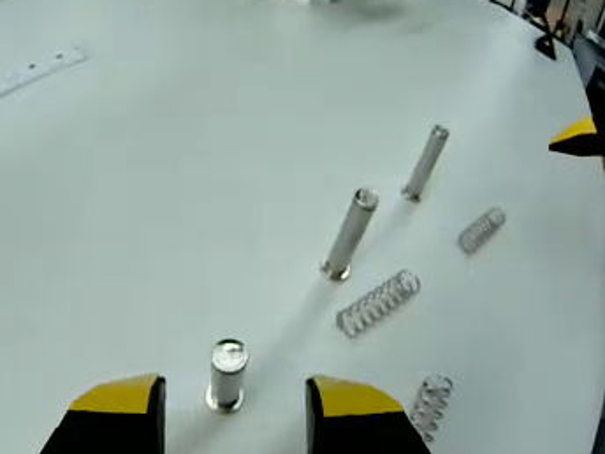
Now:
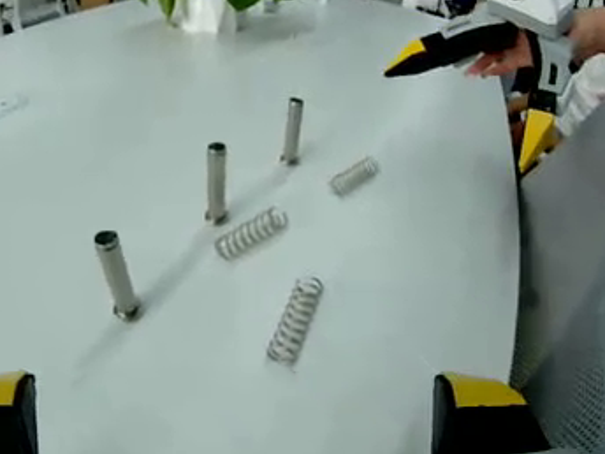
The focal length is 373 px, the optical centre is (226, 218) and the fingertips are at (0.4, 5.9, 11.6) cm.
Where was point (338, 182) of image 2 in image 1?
[466, 238]
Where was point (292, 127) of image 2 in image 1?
[427, 161]
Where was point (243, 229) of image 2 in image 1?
[370, 299]
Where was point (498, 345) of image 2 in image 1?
out of view
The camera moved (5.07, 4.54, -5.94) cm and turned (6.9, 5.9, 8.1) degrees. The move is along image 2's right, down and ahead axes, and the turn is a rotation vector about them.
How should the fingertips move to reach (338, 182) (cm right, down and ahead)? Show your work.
In image 1: (466, 238)
Lens distortion: too large to triangulate
Depth by eye: about 27.9 cm
Right of the camera: about 8.7 cm
Down from the camera: about -2.8 cm
From the fingertips = (right, down, depth) - fingertips = (8.7, -2.8, 27.9) - (0.4, 5.9, 11.6) = (8.3, -8.7, 16.3) cm
If I closed now, would that point be between the fingertips? no
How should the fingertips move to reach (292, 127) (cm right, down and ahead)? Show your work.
In image 1: (427, 161)
Lens distortion: too large to triangulate
Depth by eye: about 29.0 cm
Right of the camera: about 5.4 cm
Down from the camera: about -7.3 cm
From the fingertips = (right, down, depth) - fingertips = (5.4, -7.3, 29.0) - (0.4, 5.9, 11.6) = (5.0, -13.2, 17.4) cm
If I closed now, would that point be between the fingertips? no
